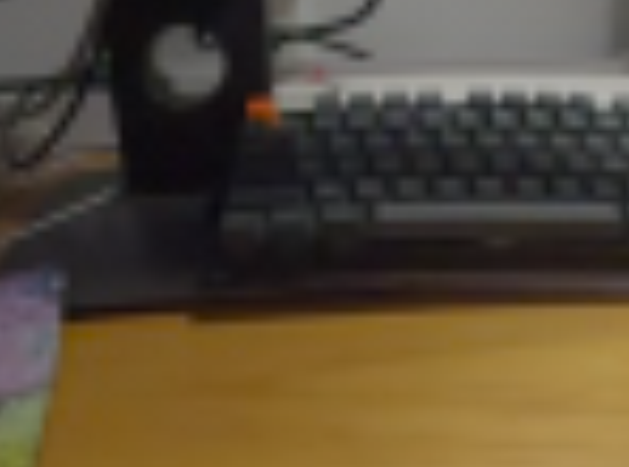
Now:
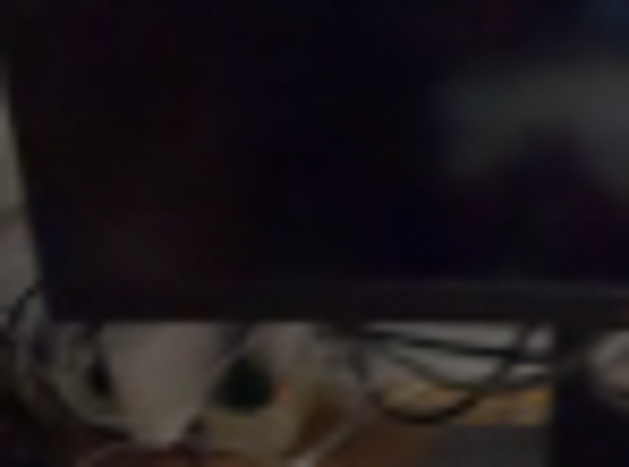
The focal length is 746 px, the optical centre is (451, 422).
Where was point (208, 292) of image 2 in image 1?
out of view
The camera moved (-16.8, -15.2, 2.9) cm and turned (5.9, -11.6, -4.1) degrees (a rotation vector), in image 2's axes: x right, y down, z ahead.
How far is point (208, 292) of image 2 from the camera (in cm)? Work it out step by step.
Same point in image 1: out of view, so can't triangulate
Estimated depth ~ 29.5 cm
